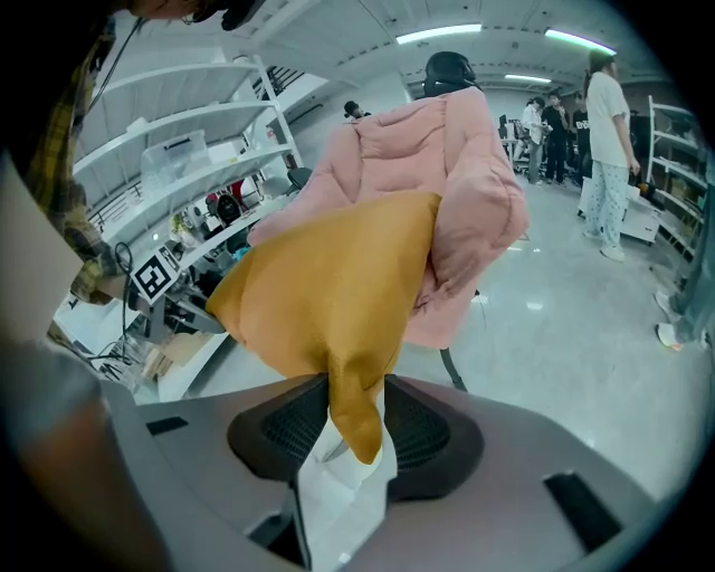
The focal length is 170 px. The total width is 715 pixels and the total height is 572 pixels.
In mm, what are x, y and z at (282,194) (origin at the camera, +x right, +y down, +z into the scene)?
(-675, -850, 1299)

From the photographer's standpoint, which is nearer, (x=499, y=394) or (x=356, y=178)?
(x=499, y=394)

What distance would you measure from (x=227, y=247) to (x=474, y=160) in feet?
7.08

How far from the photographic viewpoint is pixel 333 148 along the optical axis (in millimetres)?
581

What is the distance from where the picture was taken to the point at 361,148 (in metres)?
0.59

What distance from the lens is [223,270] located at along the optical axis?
162.6cm

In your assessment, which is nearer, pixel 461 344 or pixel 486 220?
pixel 486 220

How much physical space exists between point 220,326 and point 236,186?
7.515ft

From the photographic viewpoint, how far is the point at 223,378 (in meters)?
0.86

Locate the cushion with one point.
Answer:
[324, 289]

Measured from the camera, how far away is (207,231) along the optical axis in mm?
2792

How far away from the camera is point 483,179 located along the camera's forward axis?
149 mm

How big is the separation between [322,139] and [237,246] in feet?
13.78

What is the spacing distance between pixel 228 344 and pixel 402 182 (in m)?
1.50

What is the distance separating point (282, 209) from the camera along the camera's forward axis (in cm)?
48.4

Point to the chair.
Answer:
(447, 191)

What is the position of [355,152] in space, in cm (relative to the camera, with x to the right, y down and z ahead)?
(-1.1, -58.7, 59.6)

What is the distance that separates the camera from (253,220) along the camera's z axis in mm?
991

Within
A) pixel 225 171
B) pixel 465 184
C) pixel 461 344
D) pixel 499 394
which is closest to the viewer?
pixel 465 184
